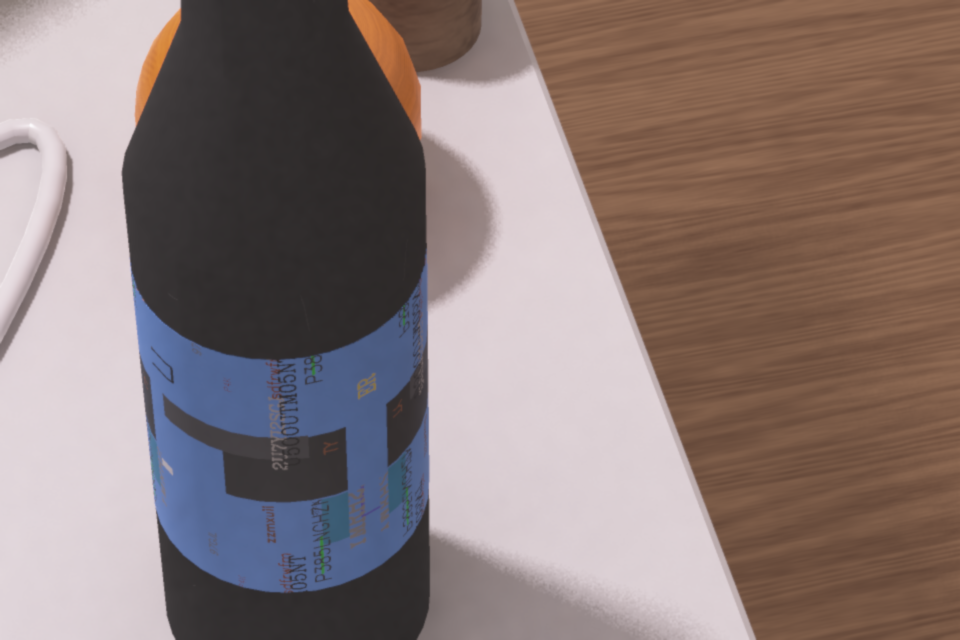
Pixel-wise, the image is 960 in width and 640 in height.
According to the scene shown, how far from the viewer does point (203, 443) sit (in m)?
0.716

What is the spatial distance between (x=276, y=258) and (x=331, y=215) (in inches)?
0.53

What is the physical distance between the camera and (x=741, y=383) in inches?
80.88

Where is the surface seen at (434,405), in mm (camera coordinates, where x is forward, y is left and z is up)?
(833, 11, -20)

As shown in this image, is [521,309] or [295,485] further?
[521,309]

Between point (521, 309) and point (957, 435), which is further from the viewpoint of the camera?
point (957, 435)

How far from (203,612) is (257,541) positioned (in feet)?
0.118

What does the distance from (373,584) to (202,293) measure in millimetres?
101

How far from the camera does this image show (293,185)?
2.178ft

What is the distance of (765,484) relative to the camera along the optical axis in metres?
2.004

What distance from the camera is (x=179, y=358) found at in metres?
0.700

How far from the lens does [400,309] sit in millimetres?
699

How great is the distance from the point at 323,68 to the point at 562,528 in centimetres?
18.6

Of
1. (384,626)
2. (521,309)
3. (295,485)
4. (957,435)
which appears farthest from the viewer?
(957,435)

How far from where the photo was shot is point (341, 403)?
70.4 centimetres

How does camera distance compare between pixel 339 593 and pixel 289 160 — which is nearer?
pixel 289 160

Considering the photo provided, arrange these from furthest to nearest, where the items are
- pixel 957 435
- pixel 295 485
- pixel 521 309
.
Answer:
pixel 957 435, pixel 521 309, pixel 295 485

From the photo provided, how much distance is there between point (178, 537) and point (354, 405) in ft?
0.213

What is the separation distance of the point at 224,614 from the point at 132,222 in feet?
0.360

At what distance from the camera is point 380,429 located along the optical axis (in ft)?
2.357

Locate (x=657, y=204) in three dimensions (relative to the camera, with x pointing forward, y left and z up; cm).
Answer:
(215.1, -10.9, 7.1)

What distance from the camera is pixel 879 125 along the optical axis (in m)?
2.197

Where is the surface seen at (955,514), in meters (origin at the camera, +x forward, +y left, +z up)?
(1.990, -0.270, -0.110)
